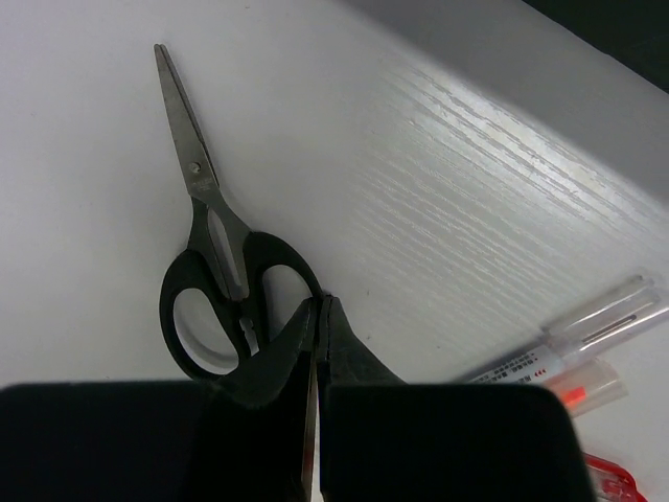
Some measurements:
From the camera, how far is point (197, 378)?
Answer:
about 15.4 cm
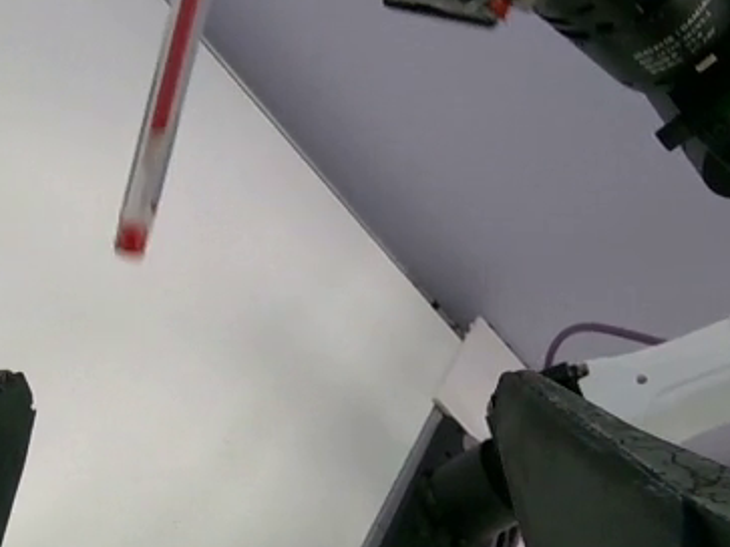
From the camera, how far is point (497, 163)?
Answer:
about 78.8 cm
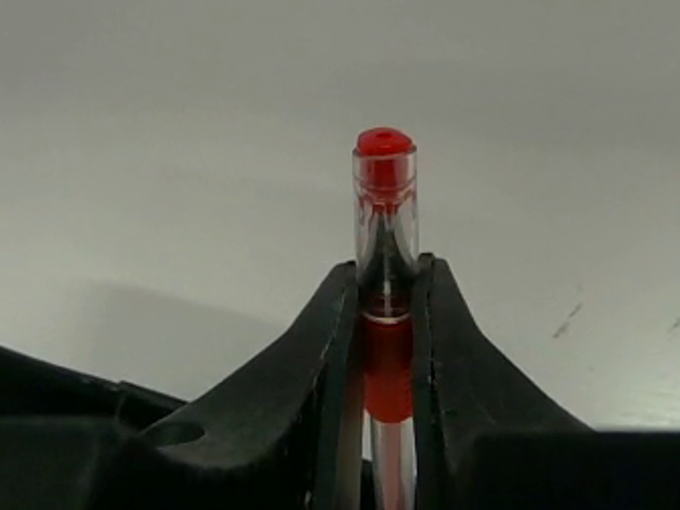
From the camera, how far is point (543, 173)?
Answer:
about 36.2 cm
